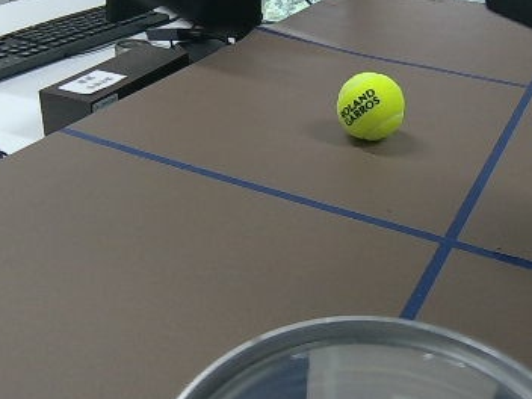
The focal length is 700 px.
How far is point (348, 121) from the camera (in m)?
0.698
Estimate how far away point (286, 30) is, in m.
1.039
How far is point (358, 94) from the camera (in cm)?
69.0
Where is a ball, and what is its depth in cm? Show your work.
Pixel: (369, 98)
Edge pixels: (337, 105), (404, 105)
Apparent size = 404 - 337 = 67 px
True size: about 6.6 cm
Depth = focal length * true size / apparent size = 700 * 6.6 / 67 = 69.0 cm
